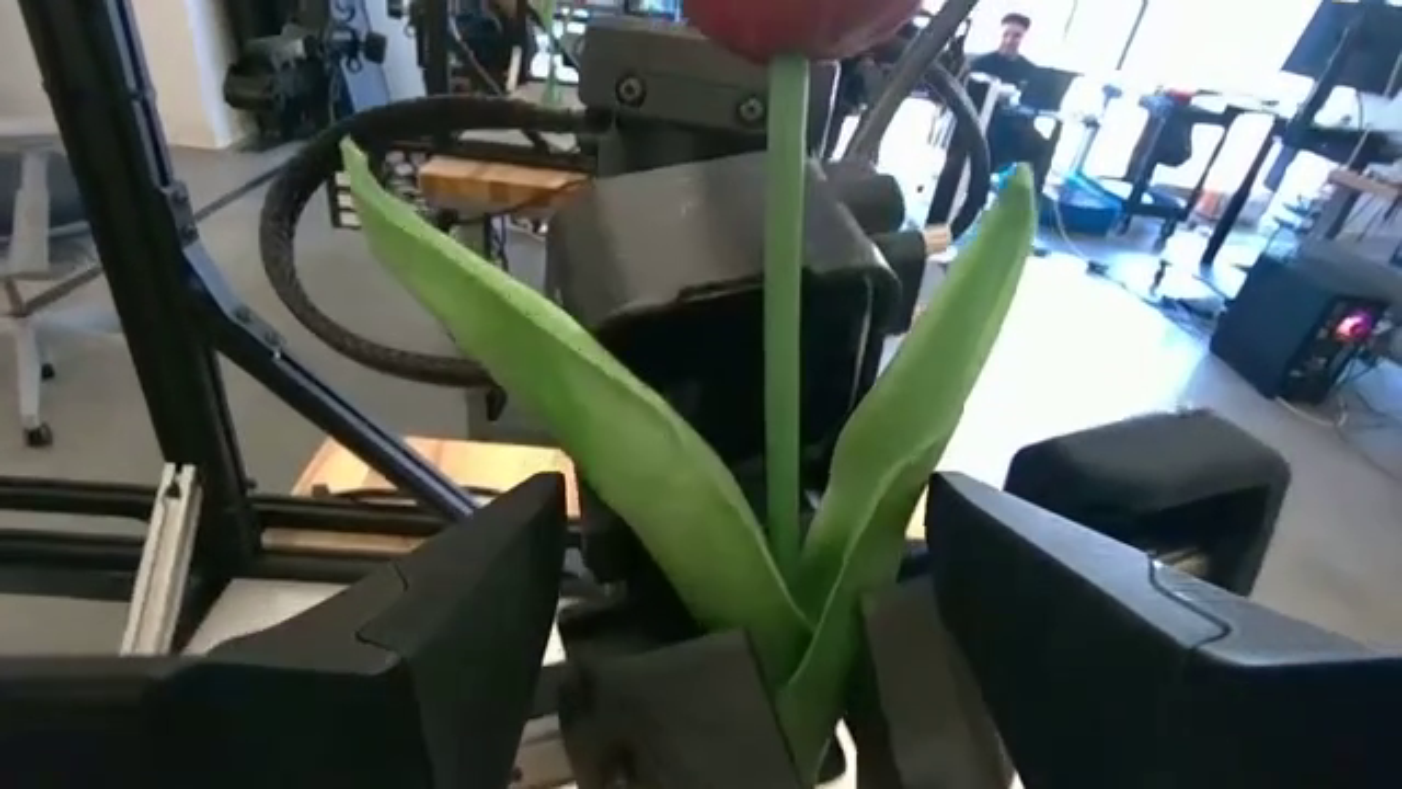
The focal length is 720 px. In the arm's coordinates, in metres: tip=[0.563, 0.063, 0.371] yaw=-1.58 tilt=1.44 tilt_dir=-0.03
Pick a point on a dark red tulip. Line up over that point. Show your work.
Dark red tulip: at (855, 33)
Where the gripper would land: (766, 508)
Offset right in the picture: about 0.002 m
Offset up in the picture: about 0.015 m
Picture right, in the arm's axes = (cos(yaw), sin(yaw)) = (cos(-1.58), sin(-1.58)) = (-0.009, -1.000)
Picture up, in the arm's axes = (-sin(yaw), cos(yaw)) = (1.000, -0.009)
Move = offset right * picture right + offset up * picture up = 0.002 * (-0.009, -1.000) + 0.015 * (1.000, -0.009) = (0.015, -0.002) m
Target = tip + move = (0.563, 0.063) + (0.015, -0.002) = (0.578, 0.061) m
Length of the move = sqrt(0.015^2 + (-0.002)^2) = 0.015 m
Lined up before the move (within 0.02 m)? 0.015 < 0.02, so yes
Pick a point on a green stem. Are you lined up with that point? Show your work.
Green stem: at (785, 167)
Where the gripper would land: (766, 508)
Offset right in the picture: about -0.005 m (measured in the arm's xy plane; from this camera angle, the point appears right of the landing spot)
Offset up in the picture: about 0.009 m
Picture right, in the arm's axes = (cos(yaw), sin(yaw)) = (cos(-1.58), sin(-1.58)) = (-0.009, -1.000)
Picture up, in the arm's axes = (-sin(yaw), cos(yaw)) = (1.000, -0.009)
Move = offset right * picture right + offset up * picture up = -0.005 * (-0.009, -1.000) + 0.009 * (1.000, -0.009) = (0.009, 0.005) m
Target = tip + move = (0.563, 0.063) + (0.009, 0.005) = (0.572, 0.068) m
Length of the move = sqrt(0.009^2 + 0.005^2) = 0.010 m
Lined up (within 0.02 m)? 0.010 < 0.02, so yes
